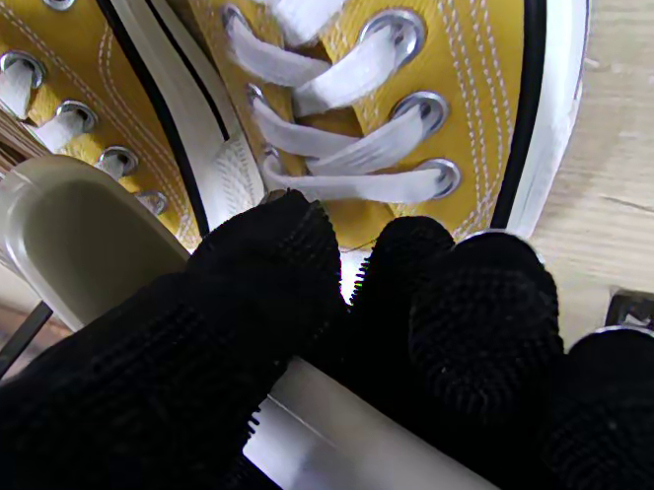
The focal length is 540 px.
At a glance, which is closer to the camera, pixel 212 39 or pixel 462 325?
pixel 462 325

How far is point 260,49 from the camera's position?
0.346ft

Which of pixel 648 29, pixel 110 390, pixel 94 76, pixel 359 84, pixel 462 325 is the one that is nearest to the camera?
pixel 110 390

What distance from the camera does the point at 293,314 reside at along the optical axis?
7.8 cm

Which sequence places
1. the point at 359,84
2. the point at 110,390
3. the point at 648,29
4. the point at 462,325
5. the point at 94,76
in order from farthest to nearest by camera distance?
1. the point at 94,76
2. the point at 648,29
3. the point at 359,84
4. the point at 462,325
5. the point at 110,390

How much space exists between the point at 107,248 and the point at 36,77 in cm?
7.0

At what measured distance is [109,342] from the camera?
6.1cm

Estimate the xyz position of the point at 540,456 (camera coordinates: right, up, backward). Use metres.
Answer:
(0.032, -0.032, -0.080)

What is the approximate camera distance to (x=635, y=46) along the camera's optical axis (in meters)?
0.127

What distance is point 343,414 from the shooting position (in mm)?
85

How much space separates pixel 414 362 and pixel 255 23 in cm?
6.7

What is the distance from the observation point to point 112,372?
5.9 cm

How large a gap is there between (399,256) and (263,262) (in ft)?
0.122

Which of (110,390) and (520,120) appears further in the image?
(520,120)

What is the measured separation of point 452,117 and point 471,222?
0.031m

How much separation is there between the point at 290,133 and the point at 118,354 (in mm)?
70

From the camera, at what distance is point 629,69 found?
0.132m

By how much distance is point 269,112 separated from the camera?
11.8 cm

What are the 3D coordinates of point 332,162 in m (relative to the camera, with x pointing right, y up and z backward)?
(0.001, 0.018, -0.119)

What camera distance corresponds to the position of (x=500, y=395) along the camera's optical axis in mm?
82

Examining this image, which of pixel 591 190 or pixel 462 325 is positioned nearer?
pixel 462 325

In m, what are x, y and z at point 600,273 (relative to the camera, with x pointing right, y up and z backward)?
(0.093, -0.010, -0.186)
